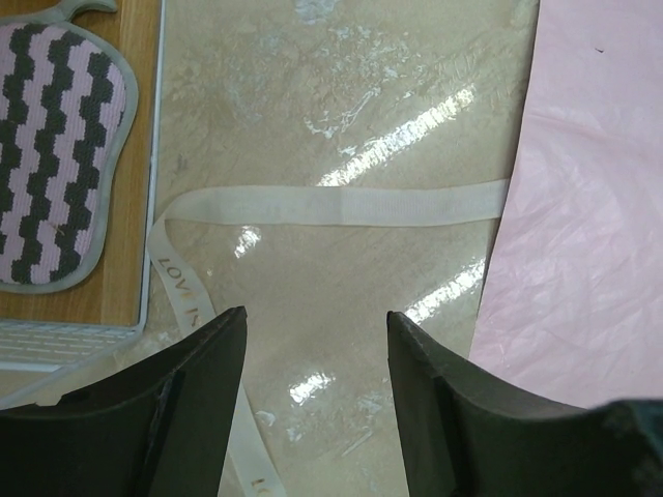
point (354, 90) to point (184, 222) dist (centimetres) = 14.1
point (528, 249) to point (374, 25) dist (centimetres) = 18.3
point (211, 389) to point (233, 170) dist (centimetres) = 18.3
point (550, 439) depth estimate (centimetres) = 4.3
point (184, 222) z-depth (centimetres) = 26.0
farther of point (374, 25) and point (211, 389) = point (374, 25)
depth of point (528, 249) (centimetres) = 27.7
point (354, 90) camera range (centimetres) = 26.6
